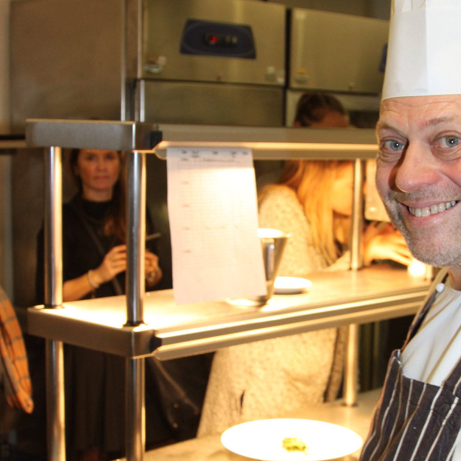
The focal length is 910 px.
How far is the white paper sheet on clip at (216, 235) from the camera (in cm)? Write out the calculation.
Endpoints: (208, 147), (218, 300)
Real span: about 27.1 cm
Span in pixels = sqrt((218 - 208)^2 + (300 - 147)^2) = 153 px
Distance from the camera = focal length * real span / span in pixels = 910 * 27.1 / 153 = 161.2 cm
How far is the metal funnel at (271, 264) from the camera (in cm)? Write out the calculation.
Endpoints: (267, 227), (265, 303)
Real span: about 14.4 cm
Span in pixels = sqrt((267 - 265)^2 + (303 - 227)^2) = 76 px
Distance from the camera = focal length * real span / span in pixels = 910 * 14.4 / 76 = 172.4 cm
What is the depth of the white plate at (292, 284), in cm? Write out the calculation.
Endpoints: (273, 285), (311, 285)
Real span: about 8.1 cm
Span in pixels = 311 - 273 = 38 px
Distance from the camera = focal length * real span / span in pixels = 910 * 8.1 / 38 = 194.0 cm
